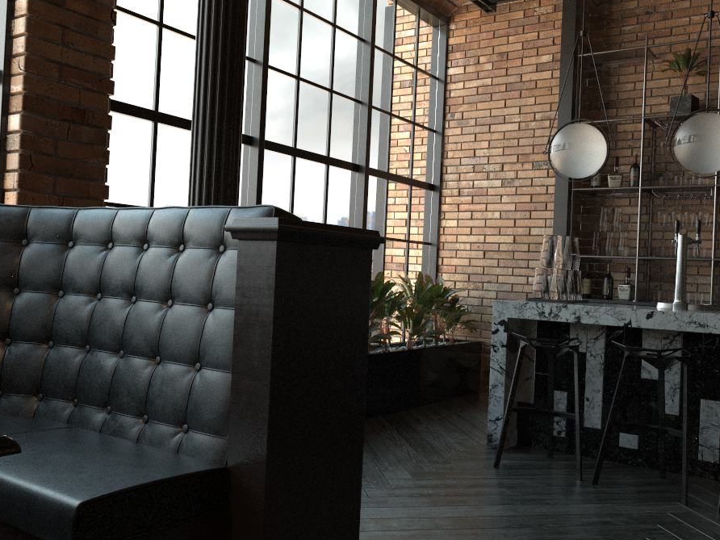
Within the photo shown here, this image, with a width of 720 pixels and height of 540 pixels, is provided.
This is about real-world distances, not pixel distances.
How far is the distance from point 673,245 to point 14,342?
5158 millimetres

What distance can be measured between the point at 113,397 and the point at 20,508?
0.59 metres

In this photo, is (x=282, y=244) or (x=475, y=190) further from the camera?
(x=475, y=190)

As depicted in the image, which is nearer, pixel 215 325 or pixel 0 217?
pixel 215 325

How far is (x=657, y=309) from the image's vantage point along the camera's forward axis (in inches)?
154

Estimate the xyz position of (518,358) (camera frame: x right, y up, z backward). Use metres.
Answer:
(0.89, -0.50, -4.02)

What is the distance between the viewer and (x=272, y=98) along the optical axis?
497 cm

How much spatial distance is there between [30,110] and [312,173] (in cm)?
232

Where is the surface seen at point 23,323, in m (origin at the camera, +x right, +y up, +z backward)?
(-1.14, -0.18, -2.46)

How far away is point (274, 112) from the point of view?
4992 millimetres

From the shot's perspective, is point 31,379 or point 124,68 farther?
point 124,68

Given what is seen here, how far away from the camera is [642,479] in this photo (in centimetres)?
377

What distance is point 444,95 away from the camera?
22.2 ft

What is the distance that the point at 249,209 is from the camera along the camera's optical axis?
2.10 m

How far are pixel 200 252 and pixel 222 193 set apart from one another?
72cm

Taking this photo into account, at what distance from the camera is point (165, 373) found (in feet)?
6.93

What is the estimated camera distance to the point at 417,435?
4.59 m

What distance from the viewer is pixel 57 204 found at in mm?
3480

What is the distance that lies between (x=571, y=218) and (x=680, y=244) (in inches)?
80.9

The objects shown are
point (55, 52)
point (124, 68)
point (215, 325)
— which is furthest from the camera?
point (124, 68)

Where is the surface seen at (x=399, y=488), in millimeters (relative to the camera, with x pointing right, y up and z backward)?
(188, -1047, -3431)

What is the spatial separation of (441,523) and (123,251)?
1.69 m

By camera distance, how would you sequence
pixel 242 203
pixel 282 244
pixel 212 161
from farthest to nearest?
pixel 242 203
pixel 212 161
pixel 282 244
